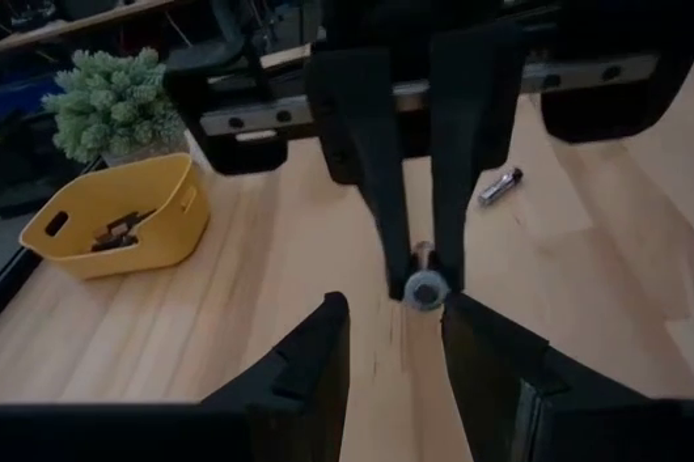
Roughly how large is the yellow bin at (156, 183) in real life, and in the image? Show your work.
Actual span: about 16.3 cm
Opposite edges: (23, 244), (206, 200)
Apparent span = sqrt((206 - 23)^2 + (244 - 200)^2) = 188 px
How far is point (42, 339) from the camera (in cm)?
35.6
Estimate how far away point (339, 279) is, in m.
0.313
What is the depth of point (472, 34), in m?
0.129
